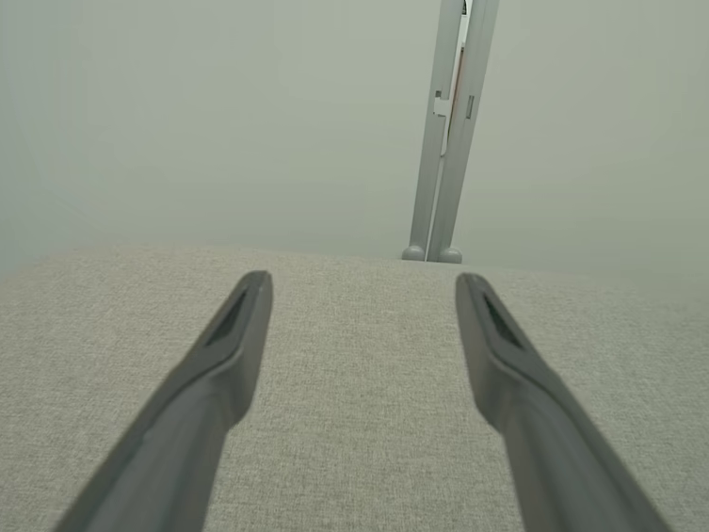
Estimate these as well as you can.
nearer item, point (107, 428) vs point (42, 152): point (107, 428)
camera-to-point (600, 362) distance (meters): 0.340
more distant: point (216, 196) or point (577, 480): point (216, 196)
